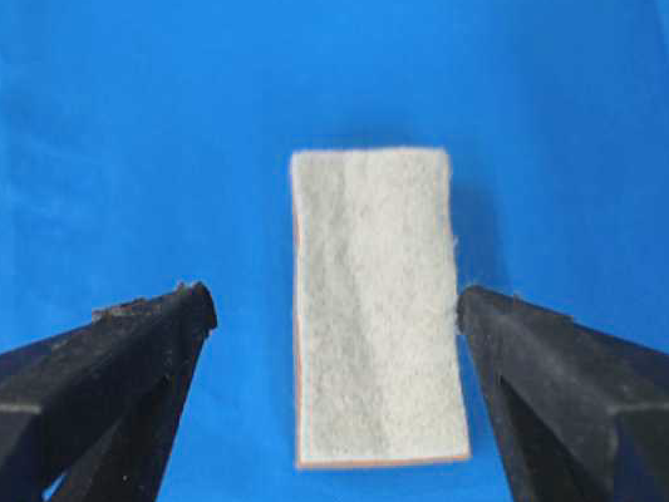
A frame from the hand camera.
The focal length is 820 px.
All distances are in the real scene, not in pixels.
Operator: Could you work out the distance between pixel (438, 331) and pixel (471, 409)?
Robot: It's about 36 mm.
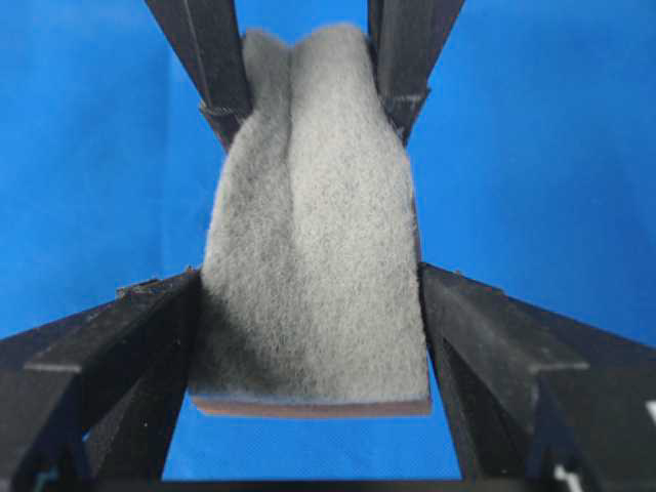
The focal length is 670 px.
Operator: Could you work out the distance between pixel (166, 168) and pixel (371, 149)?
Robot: It's about 229 mm.
